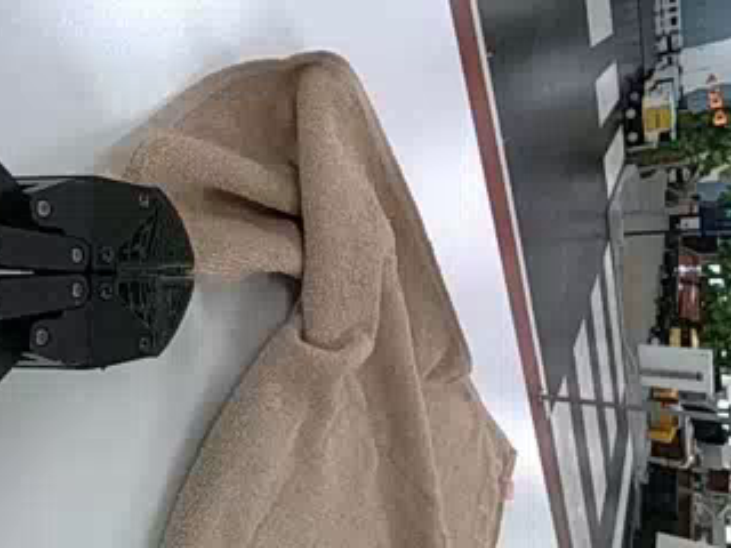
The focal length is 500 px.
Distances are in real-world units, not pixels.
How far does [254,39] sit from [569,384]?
4.526 meters

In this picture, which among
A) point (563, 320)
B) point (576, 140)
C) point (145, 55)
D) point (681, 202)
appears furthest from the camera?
point (681, 202)

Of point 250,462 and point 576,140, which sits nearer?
point 250,462

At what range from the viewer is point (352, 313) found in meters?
0.299

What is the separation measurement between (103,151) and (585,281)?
17.303 ft

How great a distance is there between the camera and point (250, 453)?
10.44 inches

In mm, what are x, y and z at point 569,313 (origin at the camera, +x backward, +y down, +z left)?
(-4374, 353, -1798)

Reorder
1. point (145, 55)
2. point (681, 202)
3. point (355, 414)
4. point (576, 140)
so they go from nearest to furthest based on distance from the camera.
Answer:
point (145, 55), point (355, 414), point (576, 140), point (681, 202)

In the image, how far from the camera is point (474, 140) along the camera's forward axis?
0.576 metres

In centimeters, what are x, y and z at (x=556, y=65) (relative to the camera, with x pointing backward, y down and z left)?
(-432.2, -183.2, -166.8)

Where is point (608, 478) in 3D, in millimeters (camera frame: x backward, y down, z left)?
(-5696, 2355, -2795)

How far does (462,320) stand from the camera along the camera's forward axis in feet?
1.760

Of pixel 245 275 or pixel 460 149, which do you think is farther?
pixel 460 149

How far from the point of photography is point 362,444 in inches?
14.01

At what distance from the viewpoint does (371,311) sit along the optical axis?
31.1 centimetres

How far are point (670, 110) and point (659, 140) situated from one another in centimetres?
46.8

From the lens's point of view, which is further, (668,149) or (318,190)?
(668,149)

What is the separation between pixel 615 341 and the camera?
631.8 centimetres

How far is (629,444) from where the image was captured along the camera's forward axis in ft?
23.193

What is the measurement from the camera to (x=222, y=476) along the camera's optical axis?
0.255 meters

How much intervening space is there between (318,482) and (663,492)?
9.449m

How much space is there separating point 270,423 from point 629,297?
7798mm

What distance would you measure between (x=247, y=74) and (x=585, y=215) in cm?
535.4
